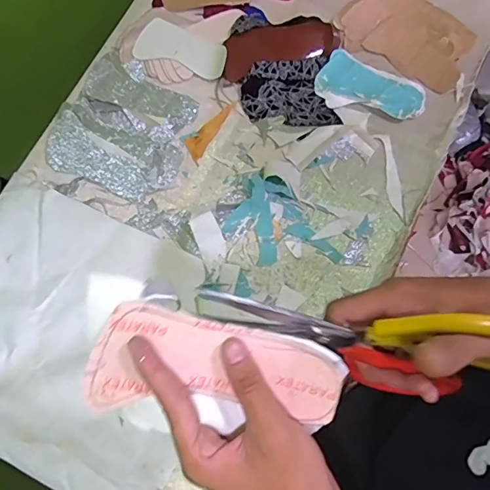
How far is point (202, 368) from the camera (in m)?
0.278
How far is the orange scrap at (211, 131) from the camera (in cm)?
74.1
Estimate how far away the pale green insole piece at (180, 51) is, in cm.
75.2
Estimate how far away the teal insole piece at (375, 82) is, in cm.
73.5
